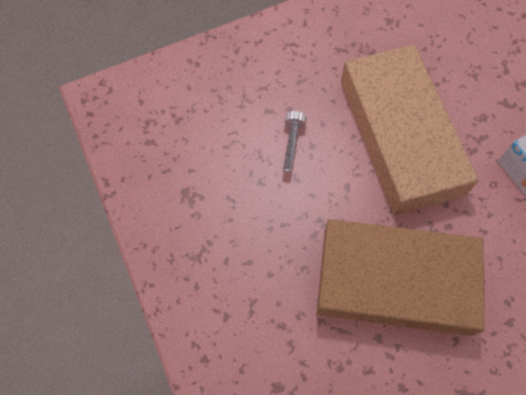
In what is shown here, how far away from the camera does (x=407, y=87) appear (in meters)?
0.351

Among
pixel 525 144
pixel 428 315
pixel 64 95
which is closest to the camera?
pixel 428 315

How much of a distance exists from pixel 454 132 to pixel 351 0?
5.43 inches

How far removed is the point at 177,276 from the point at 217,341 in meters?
0.046

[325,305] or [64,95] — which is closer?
[325,305]

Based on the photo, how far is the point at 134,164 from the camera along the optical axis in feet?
1.180

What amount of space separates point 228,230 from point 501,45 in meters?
0.236

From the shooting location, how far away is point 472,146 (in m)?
0.361

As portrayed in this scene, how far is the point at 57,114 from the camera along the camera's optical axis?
49.98 inches

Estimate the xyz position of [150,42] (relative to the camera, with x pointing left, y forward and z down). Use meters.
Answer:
(0.275, 1.343, -0.379)

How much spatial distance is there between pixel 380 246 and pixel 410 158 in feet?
0.194

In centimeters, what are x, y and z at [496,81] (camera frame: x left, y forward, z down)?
(-16.2, 38.0, -8.1)

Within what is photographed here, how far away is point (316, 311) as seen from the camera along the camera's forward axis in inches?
12.50

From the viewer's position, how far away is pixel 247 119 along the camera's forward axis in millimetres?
371

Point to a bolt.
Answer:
(294, 125)

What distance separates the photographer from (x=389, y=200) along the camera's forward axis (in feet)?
1.129

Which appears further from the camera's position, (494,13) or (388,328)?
(494,13)

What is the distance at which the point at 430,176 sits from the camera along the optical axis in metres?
0.327
